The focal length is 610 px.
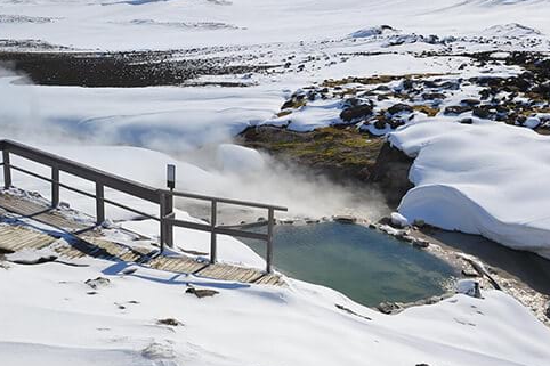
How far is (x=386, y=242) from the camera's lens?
571 inches

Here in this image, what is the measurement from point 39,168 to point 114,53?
40.0 meters

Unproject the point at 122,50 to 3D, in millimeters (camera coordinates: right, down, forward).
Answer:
(-14194, -12318, 56857)

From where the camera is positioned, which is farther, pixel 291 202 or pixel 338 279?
pixel 291 202

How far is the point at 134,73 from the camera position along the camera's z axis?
42.3 m

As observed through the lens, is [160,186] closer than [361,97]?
Yes

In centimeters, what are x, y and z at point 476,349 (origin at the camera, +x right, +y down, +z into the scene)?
(295, 244, 885)

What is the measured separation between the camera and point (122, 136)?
973 inches

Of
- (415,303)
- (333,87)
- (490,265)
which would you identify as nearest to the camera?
(415,303)

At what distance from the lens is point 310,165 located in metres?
21.0

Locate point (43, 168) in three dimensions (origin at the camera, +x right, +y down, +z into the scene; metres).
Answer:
(-6.58, -0.42, 17.21)

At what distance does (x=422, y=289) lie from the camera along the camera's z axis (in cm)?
1210

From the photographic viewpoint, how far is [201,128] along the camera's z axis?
81.5 feet

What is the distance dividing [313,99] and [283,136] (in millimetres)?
5194

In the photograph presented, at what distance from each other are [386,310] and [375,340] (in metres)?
2.70

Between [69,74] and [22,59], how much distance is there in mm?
10363

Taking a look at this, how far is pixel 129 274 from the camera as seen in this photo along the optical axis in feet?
27.5

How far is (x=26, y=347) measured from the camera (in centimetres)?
566

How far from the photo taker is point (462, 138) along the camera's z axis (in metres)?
19.8

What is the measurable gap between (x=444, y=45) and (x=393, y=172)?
121ft

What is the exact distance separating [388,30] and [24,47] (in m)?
36.3

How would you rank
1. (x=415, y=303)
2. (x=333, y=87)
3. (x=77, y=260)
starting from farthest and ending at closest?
(x=333, y=87) → (x=415, y=303) → (x=77, y=260)

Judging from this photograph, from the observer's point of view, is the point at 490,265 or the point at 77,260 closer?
the point at 77,260
